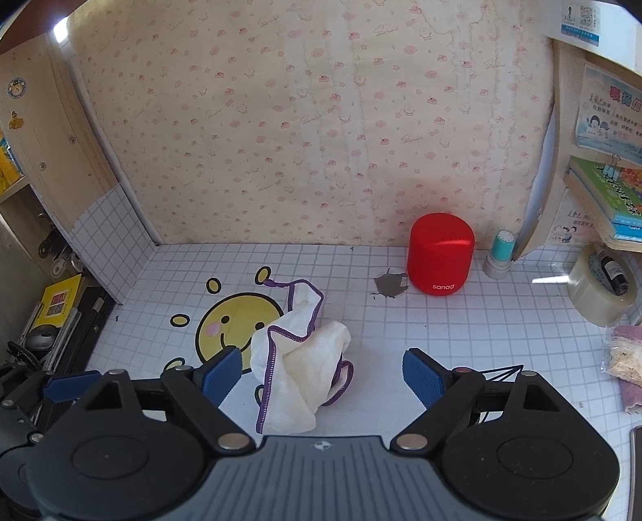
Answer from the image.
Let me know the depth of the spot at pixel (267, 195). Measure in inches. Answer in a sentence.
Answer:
In this image, the depth of the spot at pixel (267, 195) is roughly 15.4 inches.
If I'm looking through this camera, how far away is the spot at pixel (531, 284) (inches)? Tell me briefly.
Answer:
The depth of the spot at pixel (531, 284) is 13.0 inches.
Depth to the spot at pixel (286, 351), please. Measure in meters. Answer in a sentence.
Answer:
The z-distance from the camera to the spot at pixel (286, 351) is 0.254 meters.
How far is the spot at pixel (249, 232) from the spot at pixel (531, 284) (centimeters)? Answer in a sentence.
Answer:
The real-world distance between the spot at pixel (249, 232) and the spot at pixel (531, 284) is approximately 40.9 centimeters.
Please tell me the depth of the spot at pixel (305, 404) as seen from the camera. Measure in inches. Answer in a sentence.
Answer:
The spot at pixel (305, 404) appears at a camera distance of 9.2 inches.
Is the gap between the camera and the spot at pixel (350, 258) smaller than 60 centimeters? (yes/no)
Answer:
Yes.
